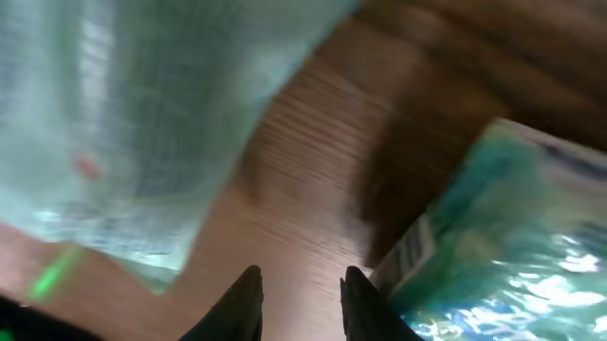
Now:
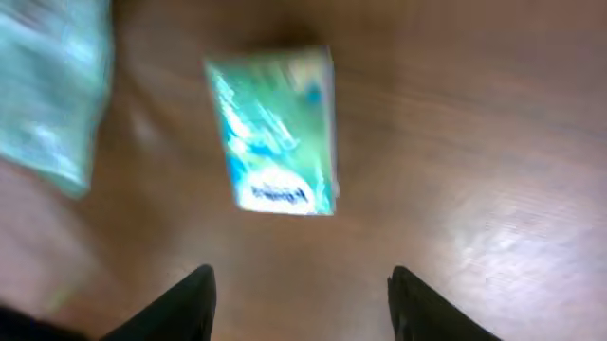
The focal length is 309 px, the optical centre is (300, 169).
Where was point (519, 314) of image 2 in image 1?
out of view
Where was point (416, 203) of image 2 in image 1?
out of view
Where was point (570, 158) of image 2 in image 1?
out of view
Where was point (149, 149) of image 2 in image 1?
[308, 211]
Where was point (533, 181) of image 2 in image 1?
out of view
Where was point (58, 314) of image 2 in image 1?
[58, 312]
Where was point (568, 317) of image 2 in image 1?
out of view
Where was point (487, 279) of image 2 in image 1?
out of view
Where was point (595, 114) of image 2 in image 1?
out of view
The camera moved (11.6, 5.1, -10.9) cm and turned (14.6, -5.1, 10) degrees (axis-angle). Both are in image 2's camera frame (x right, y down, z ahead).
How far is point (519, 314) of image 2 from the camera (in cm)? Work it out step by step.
Match in image 1: out of view, so can't triangulate
Estimated depth ≈ 19.1 cm
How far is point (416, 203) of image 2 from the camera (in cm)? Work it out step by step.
Match in image 1: out of view, so can't triangulate
Estimated depth ≈ 17.4 cm
